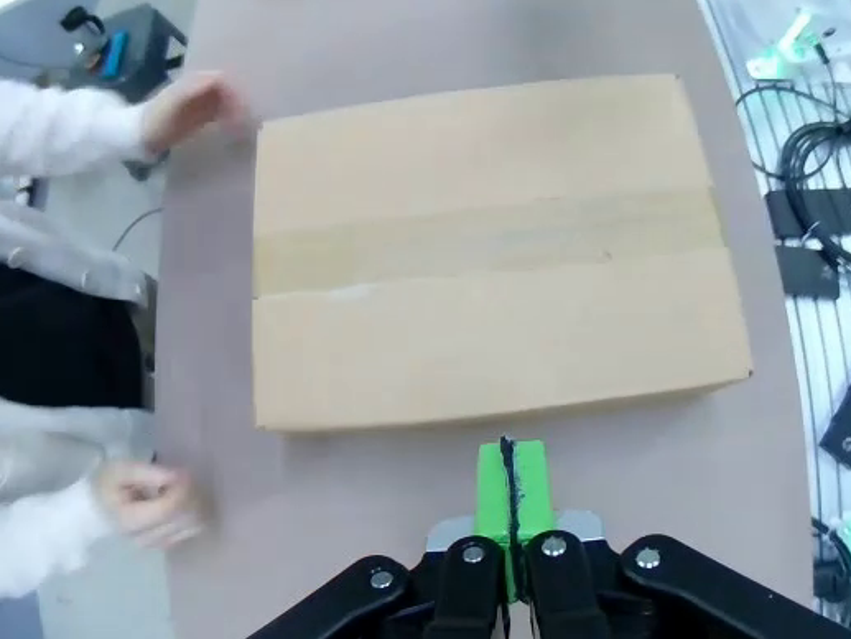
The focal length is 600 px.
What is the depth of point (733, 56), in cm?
72.4
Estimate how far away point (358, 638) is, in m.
0.092
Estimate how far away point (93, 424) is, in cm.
54.7
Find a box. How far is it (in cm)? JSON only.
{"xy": [491, 251], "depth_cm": 41.4}
